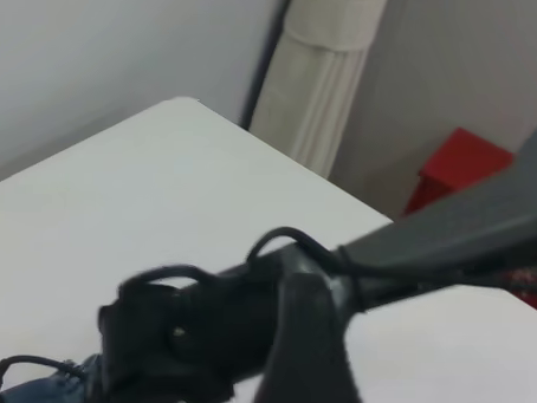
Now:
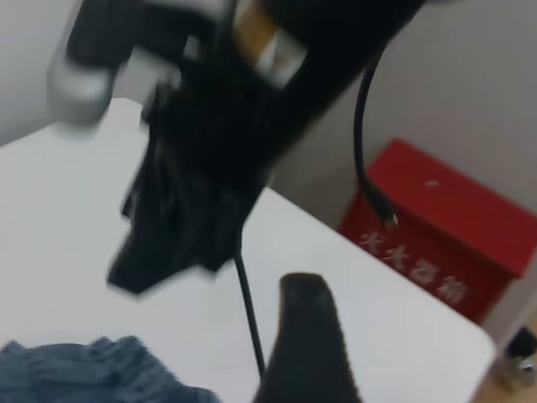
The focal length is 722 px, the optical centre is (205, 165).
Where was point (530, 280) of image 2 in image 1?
out of view
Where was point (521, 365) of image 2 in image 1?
out of view
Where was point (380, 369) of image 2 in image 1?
[460, 369]
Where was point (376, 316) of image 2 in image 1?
[454, 314]
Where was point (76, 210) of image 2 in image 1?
[143, 212]
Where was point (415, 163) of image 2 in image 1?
[481, 152]
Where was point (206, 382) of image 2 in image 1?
hidden
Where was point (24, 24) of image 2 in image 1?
[86, 28]
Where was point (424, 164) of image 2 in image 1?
[490, 153]
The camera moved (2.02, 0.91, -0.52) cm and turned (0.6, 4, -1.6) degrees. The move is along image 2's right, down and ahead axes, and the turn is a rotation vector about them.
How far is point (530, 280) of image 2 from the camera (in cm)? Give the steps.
Same point in image 1: out of view, so can't triangulate
Estimated depth ≈ 170.6 cm
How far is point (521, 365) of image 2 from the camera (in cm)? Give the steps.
Same point in image 1: out of view, so can't triangulate
Estimated depth ≈ 190.6 cm
